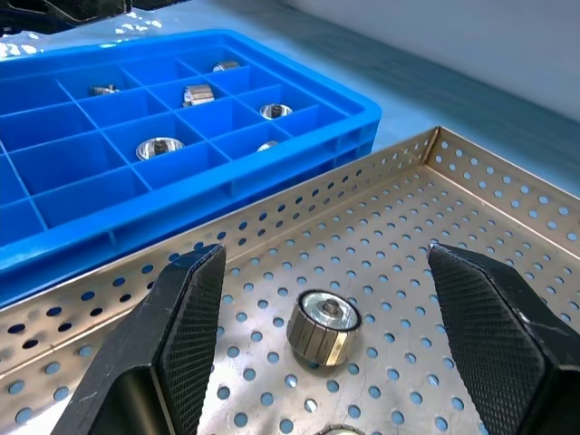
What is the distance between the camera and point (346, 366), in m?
0.18 m
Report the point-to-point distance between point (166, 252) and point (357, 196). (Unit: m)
0.16 m
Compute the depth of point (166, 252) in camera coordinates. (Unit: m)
0.19 m
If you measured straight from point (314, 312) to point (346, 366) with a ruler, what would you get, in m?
0.03 m
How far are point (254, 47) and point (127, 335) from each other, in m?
0.35 m
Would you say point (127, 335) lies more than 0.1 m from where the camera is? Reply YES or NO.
NO
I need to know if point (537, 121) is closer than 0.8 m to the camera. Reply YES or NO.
YES
